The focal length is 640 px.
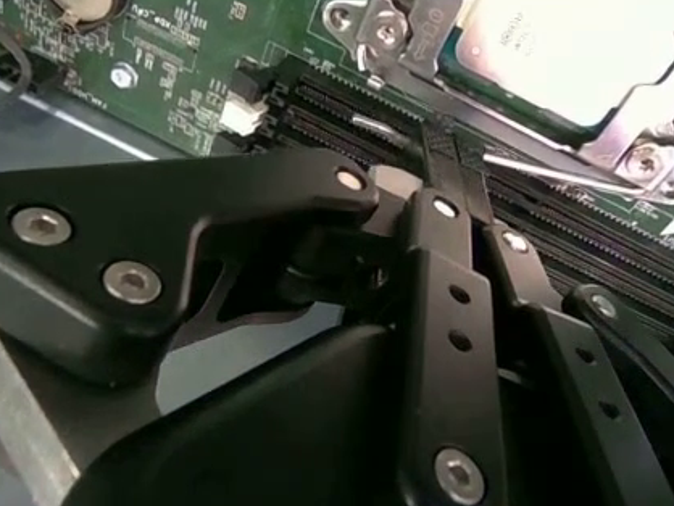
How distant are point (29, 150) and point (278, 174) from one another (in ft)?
0.353

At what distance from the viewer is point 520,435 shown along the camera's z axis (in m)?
0.083

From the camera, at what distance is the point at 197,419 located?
0.067 meters

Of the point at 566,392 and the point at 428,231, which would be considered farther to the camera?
the point at 428,231

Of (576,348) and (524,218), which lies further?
(524,218)

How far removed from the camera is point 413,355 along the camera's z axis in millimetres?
77

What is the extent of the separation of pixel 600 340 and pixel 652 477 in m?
0.037

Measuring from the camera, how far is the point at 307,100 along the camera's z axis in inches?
6.55

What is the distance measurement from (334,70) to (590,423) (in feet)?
0.376

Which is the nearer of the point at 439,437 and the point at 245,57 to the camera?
the point at 439,437

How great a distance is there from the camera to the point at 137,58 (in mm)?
181

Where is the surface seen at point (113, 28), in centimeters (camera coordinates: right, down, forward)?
(-6.2, -6.2, 17.8)

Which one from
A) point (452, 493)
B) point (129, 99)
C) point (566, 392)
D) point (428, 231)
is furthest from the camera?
point (129, 99)

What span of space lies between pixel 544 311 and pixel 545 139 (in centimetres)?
6.8

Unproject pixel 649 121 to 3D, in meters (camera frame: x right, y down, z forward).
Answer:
(0.072, -0.030, 0.140)

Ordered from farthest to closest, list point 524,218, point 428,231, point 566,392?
1. point 524,218
2. point 428,231
3. point 566,392

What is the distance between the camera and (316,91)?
0.164 meters

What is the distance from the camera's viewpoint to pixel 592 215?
6.56 inches

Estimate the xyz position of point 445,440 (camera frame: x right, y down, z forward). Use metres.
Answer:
(0.011, 0.019, 0.066)

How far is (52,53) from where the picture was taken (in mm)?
190

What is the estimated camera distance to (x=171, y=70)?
0.592 ft

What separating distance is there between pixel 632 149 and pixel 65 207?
12.4 centimetres

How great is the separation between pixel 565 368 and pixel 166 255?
0.054 m
